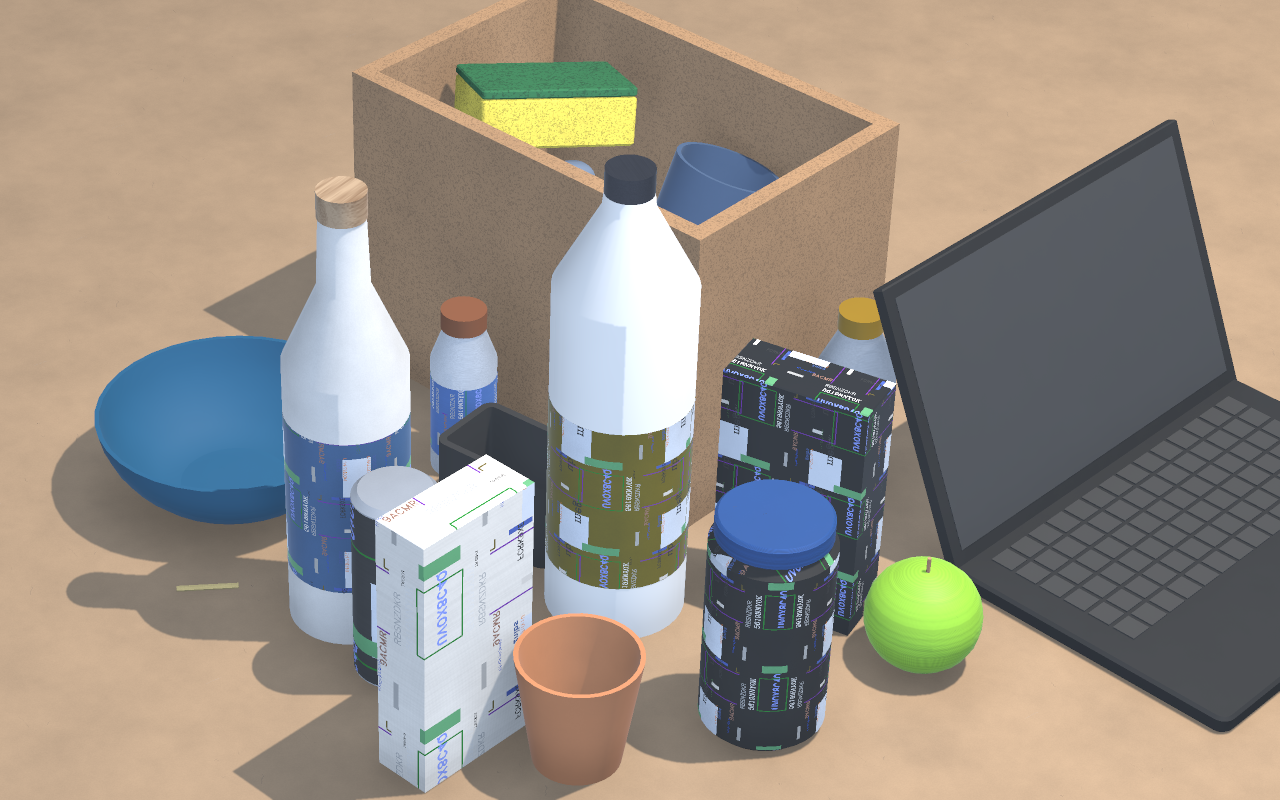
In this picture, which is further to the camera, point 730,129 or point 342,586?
point 730,129

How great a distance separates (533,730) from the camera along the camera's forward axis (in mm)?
1774

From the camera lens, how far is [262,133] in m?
2.393

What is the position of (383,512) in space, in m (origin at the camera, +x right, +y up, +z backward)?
(-0.148, -0.065, -1.777)

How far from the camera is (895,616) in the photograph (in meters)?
1.846

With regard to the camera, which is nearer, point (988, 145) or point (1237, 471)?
point (1237, 471)

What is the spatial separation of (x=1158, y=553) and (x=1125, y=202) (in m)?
0.243

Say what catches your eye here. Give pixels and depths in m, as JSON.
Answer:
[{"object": "sponge", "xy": [551, 102], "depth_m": 2.030}, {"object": "laptop", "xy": [1101, 432], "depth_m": 2.041}]

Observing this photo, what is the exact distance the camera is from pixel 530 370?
6.666ft

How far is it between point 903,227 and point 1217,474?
1.220 ft

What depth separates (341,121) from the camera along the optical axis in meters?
2.412

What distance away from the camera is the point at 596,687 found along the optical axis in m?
1.814

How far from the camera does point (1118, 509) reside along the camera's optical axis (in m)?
2.006

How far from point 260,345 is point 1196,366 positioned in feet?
2.085

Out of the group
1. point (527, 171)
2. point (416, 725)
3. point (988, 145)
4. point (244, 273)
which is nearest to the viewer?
point (416, 725)

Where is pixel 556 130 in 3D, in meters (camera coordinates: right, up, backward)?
(-0.055, 0.178, -2.039)

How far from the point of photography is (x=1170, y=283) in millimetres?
2085

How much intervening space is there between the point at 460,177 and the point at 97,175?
447mm
